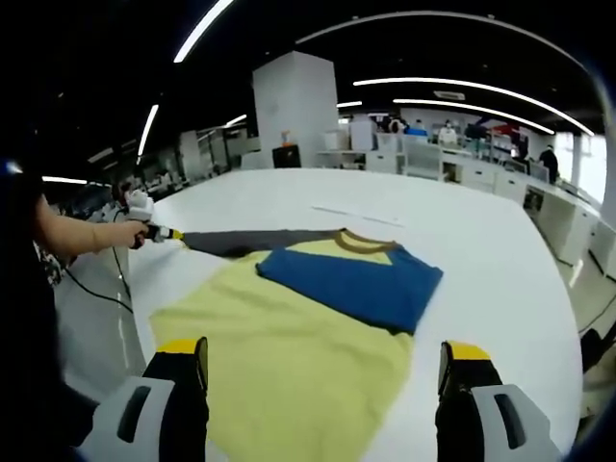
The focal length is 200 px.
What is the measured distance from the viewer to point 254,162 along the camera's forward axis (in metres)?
1.996

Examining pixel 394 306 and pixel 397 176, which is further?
pixel 397 176

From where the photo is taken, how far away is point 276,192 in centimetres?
85.6

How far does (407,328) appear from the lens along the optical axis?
22.2 centimetres

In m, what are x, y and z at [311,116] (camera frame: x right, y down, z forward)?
(-0.137, -2.218, 2.955)

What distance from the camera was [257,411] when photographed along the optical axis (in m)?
0.153

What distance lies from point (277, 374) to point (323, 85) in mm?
4160

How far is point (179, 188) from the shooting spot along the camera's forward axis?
4.236 meters

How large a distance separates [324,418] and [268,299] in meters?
0.194

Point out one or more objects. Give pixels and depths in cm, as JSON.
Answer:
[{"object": "yellow garment", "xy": [289, 355], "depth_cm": 21.6}]

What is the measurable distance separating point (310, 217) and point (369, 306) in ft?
1.182

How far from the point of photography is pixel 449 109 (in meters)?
4.129

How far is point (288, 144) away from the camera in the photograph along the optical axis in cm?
289.5

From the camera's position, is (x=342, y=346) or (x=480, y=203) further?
(x=480, y=203)

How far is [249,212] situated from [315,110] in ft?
10.609

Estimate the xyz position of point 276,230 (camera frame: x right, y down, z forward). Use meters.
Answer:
(-0.108, -0.044, 0.510)

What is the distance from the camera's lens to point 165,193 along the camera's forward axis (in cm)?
396.0

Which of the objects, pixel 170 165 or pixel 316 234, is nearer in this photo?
pixel 316 234
